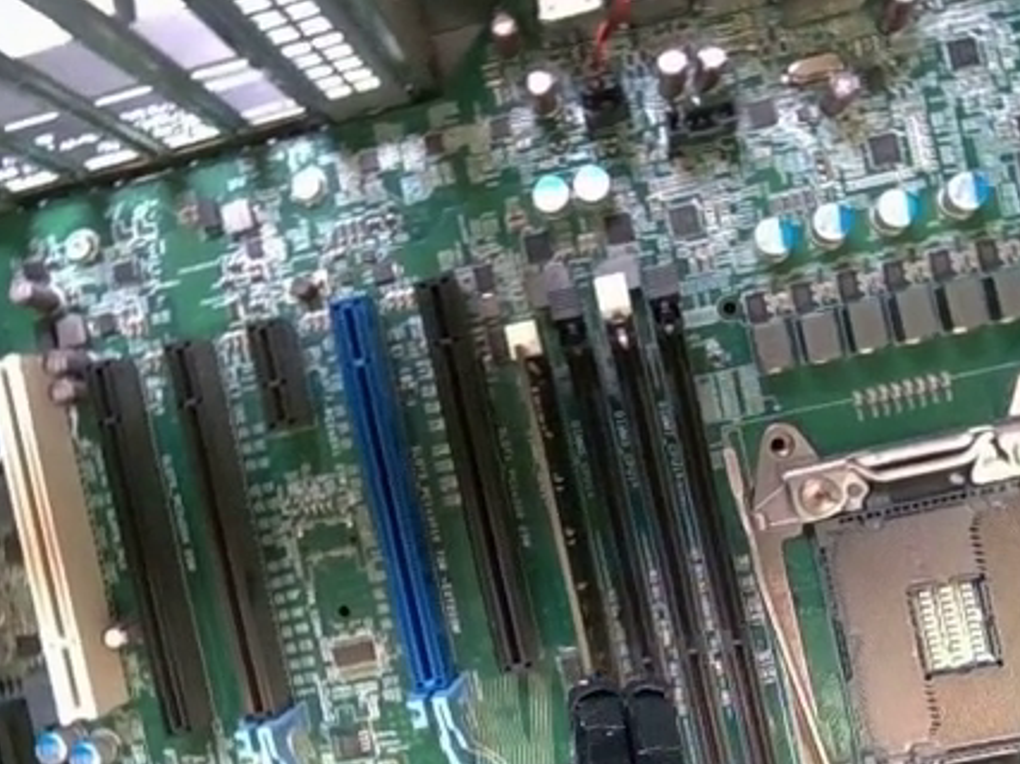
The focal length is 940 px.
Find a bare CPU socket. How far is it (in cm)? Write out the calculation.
Pixel: (956, 610)
Edge pixels: (926, 501), (982, 753)
Size in the image = sqrt((982 - 926)**2 + (753 - 501)**2) = 258 px
Actual size ~ 5.7 cm
Distance = focal length * actual size / size in the image = 940 * 5.7 / 258 = 20.8 cm
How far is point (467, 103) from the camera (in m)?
0.216
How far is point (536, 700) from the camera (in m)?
0.217
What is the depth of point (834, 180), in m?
0.207
